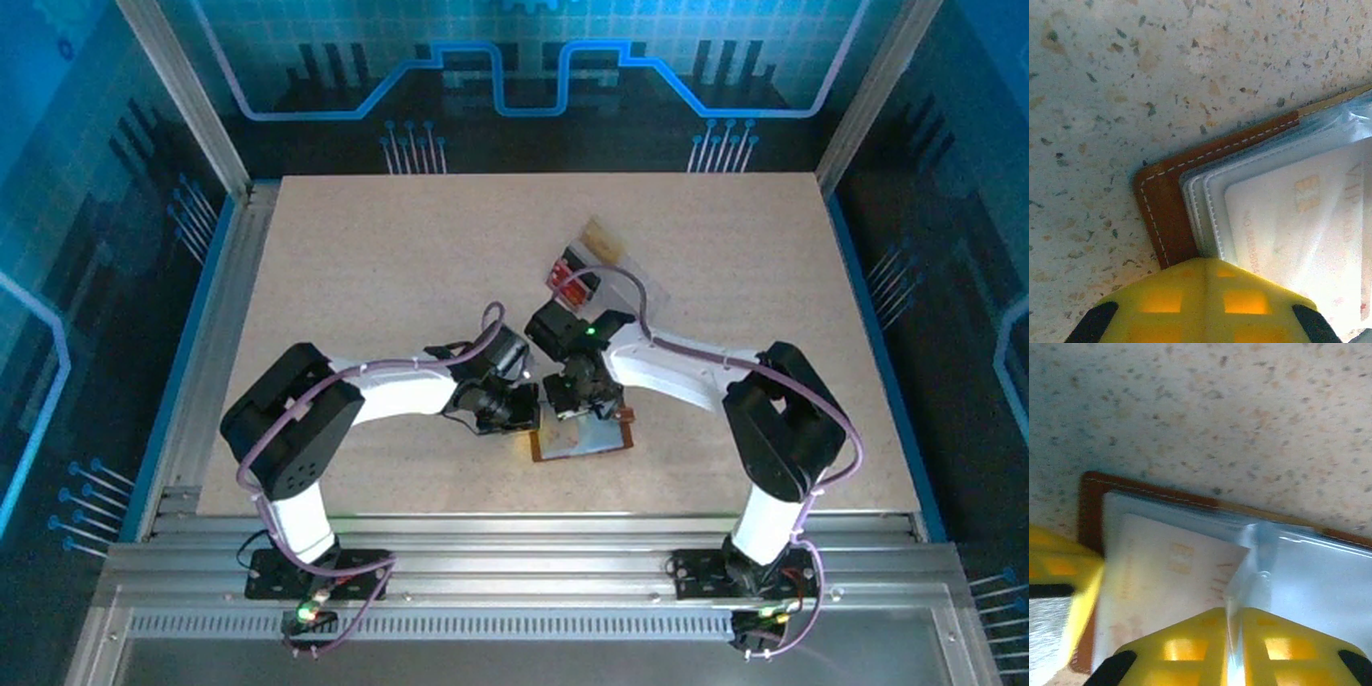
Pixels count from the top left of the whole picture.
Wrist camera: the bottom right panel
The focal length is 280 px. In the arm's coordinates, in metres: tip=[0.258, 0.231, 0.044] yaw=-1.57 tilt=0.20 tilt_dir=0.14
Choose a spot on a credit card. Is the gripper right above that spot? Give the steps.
Credit card: pixel (1166, 571)
Where the gripper would land: (1235, 599)
Gap right in the picture ≈ -0.028 m
Gap up in the picture ≈ 0.008 m
Picture right, in the arm's axes = (cos(yaw), sin(yaw)) = (cos(-1.57), sin(-1.57)) = (0.001, -1.000)
Picture up, in the arm's axes = (-sin(yaw), cos(yaw)) = (1.000, 0.001)
Move = gap right × picture right + gap up × picture up = -0.028 × (0.001, -1.000) + 0.008 × (1.000, 0.001) = (0.008, 0.028) m
Target = tip + move = (0.258, 0.231) + (0.008, 0.028) = (0.266, 0.259) m
Distance to move = √(0.008² + 0.028²) = 0.029 m
Lined up (within 0.02 m)? 0.029 ≥ 0.02, so no
